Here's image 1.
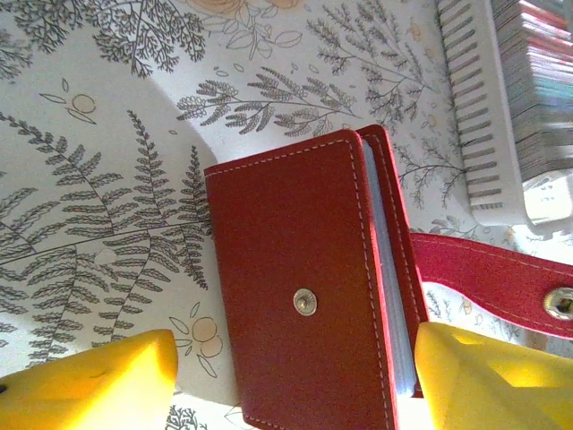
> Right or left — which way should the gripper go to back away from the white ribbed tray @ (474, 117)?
left
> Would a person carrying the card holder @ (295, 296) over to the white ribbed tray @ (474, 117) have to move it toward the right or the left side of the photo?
right
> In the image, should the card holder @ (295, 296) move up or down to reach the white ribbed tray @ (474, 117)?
up
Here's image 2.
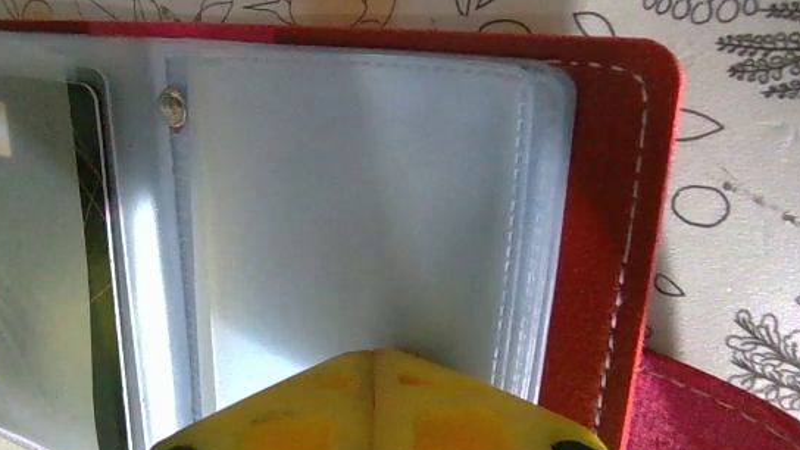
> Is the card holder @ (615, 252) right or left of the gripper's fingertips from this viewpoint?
right
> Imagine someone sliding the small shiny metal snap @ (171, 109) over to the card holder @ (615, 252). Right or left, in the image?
right
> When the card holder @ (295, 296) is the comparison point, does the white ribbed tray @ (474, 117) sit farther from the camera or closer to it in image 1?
farther
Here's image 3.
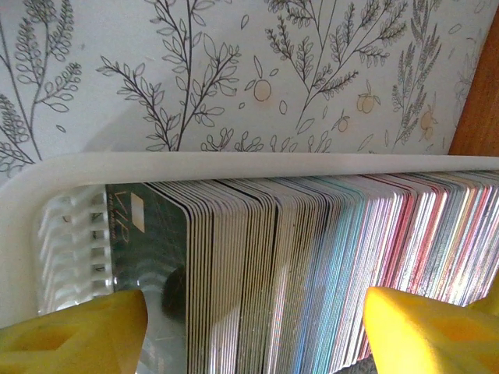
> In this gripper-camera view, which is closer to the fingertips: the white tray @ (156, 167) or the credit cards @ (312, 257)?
the credit cards
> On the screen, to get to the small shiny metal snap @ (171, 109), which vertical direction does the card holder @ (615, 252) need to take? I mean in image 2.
up
